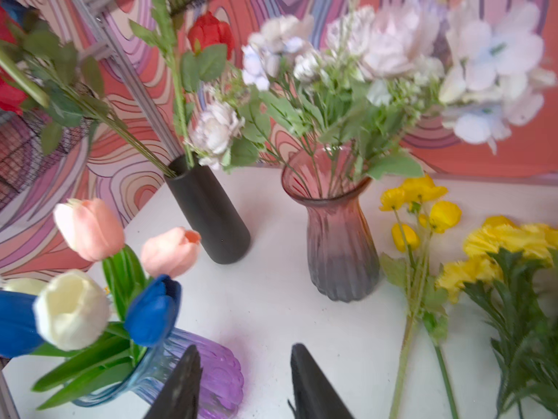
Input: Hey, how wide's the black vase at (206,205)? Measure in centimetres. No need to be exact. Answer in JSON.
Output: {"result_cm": 8}
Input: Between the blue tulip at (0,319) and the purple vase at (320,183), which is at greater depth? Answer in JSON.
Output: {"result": "purple vase"}
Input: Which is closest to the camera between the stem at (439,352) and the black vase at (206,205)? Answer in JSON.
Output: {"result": "stem"}
